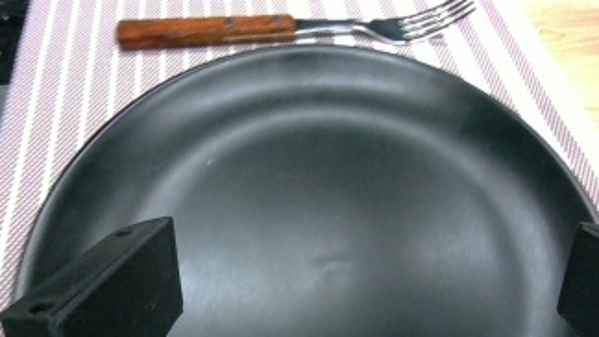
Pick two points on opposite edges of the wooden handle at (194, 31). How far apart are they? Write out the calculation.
Real size ≈ 9.7 cm
Opposite edges: (117, 35), (294, 27)
Apparent size = √((294 - 117)² + (35 - 27)²) = 177 px
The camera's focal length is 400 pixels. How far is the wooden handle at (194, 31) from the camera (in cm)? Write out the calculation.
Depth = focal length × real size / apparent size = 400 × 9.7 / 177 = 21.9 cm
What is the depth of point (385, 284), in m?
0.165
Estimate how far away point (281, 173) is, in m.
0.185
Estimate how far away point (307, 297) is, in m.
0.161
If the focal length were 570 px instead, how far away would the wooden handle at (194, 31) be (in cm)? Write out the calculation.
Depth = focal length × real size / apparent size = 570 × 9.7 / 177 = 31.2 cm
